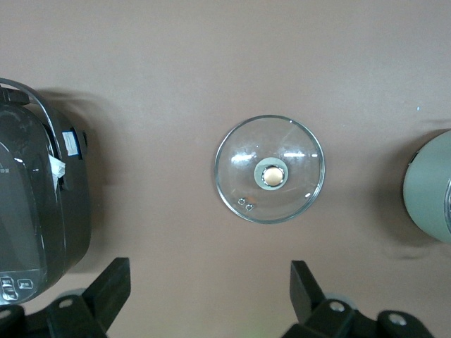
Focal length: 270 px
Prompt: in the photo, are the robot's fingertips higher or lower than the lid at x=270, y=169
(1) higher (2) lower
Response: (2) lower

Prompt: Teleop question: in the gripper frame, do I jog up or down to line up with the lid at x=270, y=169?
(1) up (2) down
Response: (1) up

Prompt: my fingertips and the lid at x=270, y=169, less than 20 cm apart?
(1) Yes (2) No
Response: (2) No

